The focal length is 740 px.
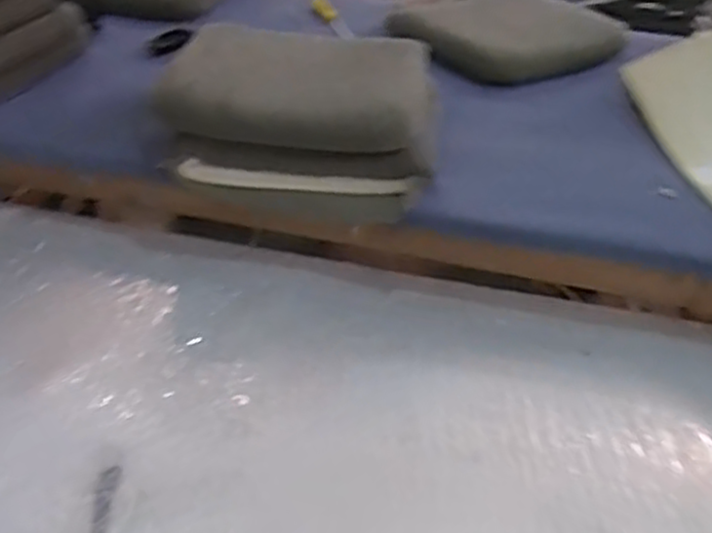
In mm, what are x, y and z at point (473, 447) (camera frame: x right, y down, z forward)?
(157, 243, 990)

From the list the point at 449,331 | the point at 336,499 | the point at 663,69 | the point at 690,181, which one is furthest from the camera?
the point at 663,69

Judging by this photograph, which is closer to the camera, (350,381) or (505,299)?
(350,381)

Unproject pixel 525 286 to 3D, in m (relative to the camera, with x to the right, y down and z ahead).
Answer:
(0.294, 0.036, 1.308)

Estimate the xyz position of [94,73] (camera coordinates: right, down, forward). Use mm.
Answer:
(-554, -408, 1552)

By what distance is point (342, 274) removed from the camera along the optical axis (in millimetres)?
1295

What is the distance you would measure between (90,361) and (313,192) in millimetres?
451

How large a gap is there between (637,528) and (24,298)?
37.48 inches

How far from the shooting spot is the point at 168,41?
1.62 metres

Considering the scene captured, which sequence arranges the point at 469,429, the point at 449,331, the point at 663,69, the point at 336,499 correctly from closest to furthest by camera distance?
1. the point at 336,499
2. the point at 469,429
3. the point at 449,331
4. the point at 663,69

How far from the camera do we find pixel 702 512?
938 millimetres

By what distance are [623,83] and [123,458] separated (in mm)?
1249

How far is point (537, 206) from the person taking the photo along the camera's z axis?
4.129ft

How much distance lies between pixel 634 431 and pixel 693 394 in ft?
0.43

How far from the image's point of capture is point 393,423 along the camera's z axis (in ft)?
3.31

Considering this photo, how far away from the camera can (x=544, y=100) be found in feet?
4.91

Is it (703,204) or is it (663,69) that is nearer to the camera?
(703,204)

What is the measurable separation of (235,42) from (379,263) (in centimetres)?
48.2

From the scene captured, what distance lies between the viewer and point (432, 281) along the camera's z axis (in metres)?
1.31

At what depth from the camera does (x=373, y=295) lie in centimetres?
124.0

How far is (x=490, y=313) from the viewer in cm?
122.5

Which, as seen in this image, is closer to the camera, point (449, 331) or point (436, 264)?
point (449, 331)

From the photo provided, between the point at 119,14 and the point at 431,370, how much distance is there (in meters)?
1.18
